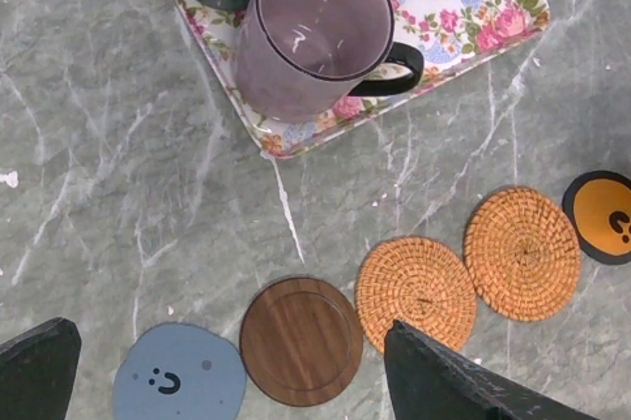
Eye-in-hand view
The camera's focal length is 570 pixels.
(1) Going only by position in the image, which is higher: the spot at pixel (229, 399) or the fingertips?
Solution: The fingertips are higher in the image.
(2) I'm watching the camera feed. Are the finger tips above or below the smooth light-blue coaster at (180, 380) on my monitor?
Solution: In the image, the finger tips are above the smooth light-blue coaster at (180, 380).
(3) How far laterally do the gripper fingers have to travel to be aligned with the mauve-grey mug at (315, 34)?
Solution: Maybe 4.9 cm right.
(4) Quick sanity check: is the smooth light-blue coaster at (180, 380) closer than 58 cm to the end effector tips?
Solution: Yep
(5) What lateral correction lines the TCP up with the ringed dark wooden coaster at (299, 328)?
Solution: 3.9 cm right, approximately.
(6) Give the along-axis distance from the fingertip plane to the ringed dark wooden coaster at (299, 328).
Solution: 13.5 cm from the fingertips.
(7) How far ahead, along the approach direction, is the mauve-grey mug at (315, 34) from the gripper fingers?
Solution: Close to 29.5 cm.
